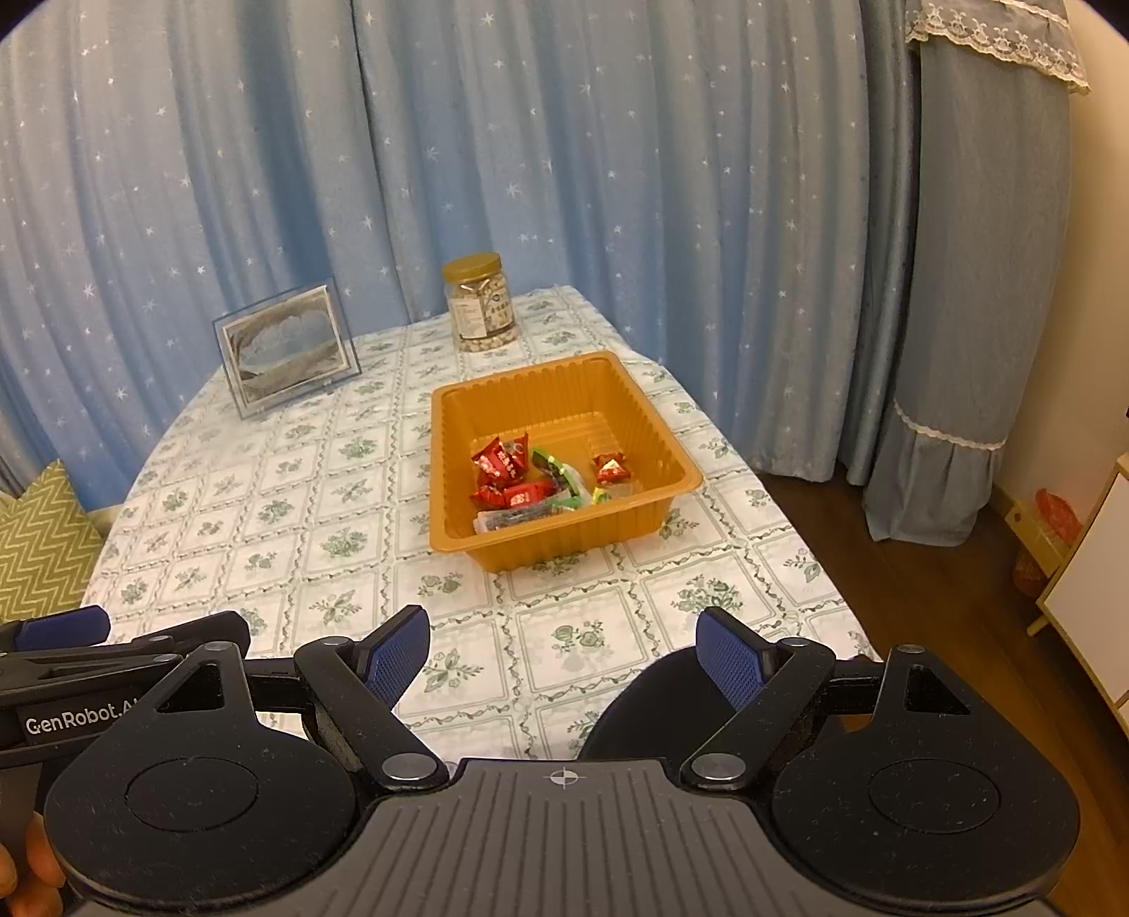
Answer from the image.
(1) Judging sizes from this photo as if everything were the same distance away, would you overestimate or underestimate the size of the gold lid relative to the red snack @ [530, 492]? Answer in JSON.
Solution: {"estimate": "underestimate"}
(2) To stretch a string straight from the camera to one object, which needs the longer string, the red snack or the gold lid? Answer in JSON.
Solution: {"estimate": "the gold lid"}
